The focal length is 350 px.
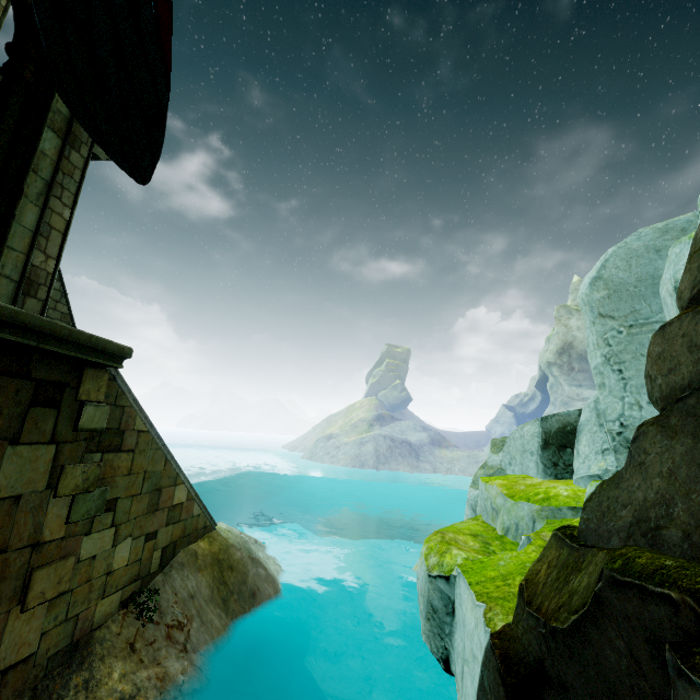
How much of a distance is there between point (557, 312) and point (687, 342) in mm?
64066

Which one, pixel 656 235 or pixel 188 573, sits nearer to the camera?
pixel 656 235

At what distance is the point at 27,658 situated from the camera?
439cm

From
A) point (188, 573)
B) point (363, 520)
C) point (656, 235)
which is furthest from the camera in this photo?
point (363, 520)

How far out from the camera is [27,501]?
4.31 m

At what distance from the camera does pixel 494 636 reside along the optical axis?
3049 mm

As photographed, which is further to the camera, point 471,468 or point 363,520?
point 471,468

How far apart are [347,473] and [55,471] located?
41.2m

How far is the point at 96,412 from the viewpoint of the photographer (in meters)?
5.16

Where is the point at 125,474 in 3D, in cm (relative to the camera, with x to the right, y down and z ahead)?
(-378, 209, 588)

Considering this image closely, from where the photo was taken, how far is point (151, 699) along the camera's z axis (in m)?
5.09

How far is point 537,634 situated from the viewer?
8.70ft

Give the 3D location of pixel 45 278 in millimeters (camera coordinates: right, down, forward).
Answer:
(-5759, -1354, 6617)

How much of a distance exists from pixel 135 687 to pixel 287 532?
10864mm

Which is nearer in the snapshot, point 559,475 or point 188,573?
point 188,573

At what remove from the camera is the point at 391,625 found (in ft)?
29.1

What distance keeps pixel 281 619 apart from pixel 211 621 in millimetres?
2005

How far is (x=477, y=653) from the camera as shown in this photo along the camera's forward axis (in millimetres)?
3430

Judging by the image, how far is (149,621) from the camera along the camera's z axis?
6.03 meters

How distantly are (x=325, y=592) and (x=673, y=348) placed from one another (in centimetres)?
1089

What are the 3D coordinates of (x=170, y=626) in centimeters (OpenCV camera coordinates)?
(-322, 494, 626)

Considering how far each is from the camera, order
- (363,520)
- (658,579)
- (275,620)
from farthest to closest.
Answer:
(363,520), (275,620), (658,579)

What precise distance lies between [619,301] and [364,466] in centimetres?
4130
